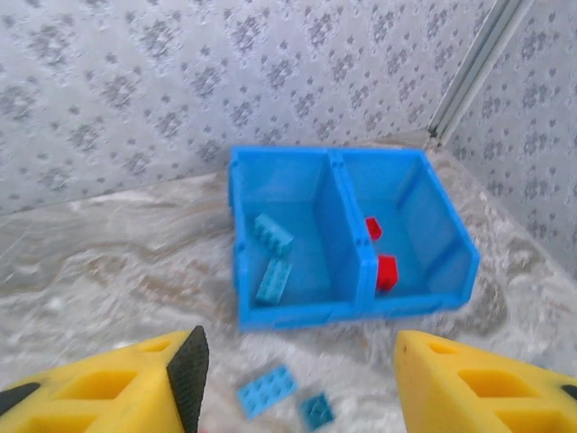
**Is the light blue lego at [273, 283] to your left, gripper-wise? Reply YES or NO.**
YES.

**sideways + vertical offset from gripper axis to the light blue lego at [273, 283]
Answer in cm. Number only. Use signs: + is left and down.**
(3.1, 21.6)

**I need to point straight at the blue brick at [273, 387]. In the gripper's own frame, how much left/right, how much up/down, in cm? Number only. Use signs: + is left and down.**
(2.6, 27.7)

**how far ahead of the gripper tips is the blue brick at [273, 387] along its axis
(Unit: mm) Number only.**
210

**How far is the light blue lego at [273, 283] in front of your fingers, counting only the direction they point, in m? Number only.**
0.324

